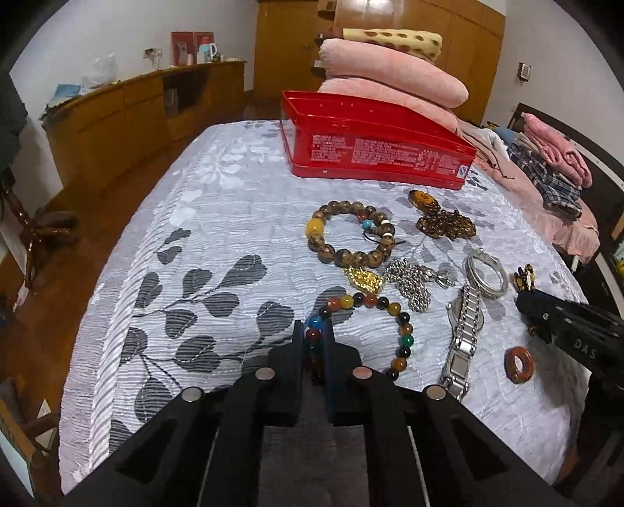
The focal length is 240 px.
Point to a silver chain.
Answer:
(414, 281)

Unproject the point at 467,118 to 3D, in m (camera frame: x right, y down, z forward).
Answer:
(2.205, -2.093, 2.402)

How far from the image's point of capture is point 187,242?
16.1 cm

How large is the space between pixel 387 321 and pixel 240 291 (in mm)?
90

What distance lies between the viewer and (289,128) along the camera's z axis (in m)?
0.244

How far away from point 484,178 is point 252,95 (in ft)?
12.787

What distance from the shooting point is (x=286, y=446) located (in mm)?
84

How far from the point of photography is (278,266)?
155 mm

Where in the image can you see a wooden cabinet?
(129, 114)

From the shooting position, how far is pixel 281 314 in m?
0.132

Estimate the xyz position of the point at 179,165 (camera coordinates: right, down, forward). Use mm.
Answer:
(-165, -125, 248)

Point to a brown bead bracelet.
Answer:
(350, 234)

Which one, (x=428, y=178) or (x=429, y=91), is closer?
(x=428, y=178)

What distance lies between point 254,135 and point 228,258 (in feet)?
0.871

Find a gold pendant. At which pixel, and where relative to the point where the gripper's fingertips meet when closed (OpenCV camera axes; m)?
[365,279], offset (0.034, -0.026, 0.021)

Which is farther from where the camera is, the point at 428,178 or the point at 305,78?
the point at 305,78

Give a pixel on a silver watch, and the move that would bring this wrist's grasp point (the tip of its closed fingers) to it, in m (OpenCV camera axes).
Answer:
(465, 332), offset (0.097, 0.008, -0.004)

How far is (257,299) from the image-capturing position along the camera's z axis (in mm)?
137

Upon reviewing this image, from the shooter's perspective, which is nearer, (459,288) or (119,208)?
(459,288)

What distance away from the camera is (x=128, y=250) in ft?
0.490

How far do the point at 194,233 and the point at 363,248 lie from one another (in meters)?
0.129

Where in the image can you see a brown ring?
(519,365)

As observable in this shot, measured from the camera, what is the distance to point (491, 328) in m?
0.137
